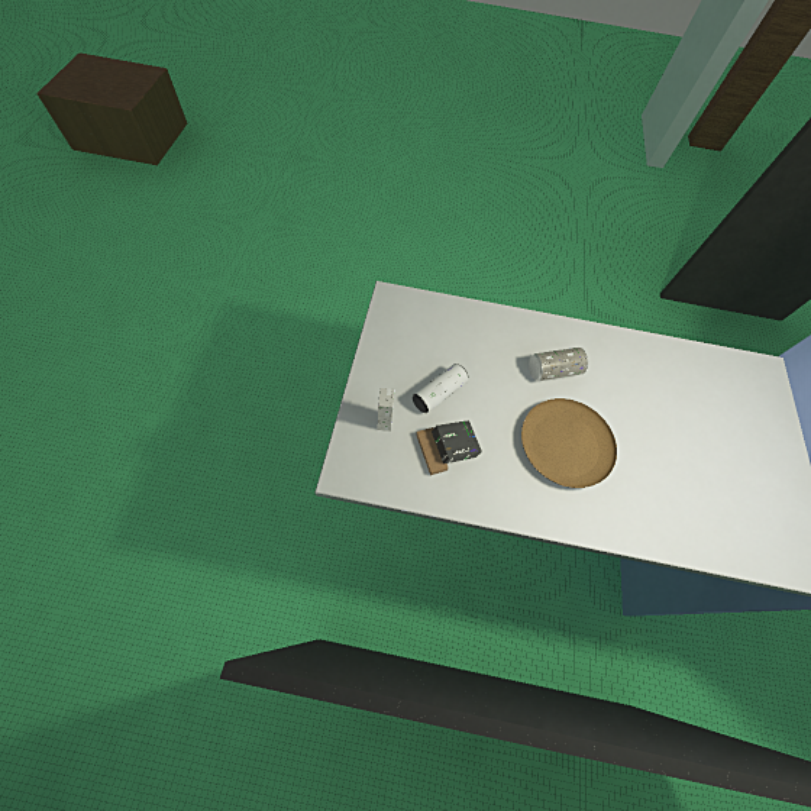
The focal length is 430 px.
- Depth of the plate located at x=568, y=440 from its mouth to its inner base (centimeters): 2.2
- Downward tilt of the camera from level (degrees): 63
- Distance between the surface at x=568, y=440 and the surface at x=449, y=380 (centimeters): 30.1
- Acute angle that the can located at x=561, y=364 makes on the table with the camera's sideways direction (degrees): 12
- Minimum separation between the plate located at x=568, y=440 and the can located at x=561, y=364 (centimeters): 5.0
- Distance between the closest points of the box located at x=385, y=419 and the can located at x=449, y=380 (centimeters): 5.3
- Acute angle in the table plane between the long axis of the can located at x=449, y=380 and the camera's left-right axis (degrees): 41
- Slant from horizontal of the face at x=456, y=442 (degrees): 15
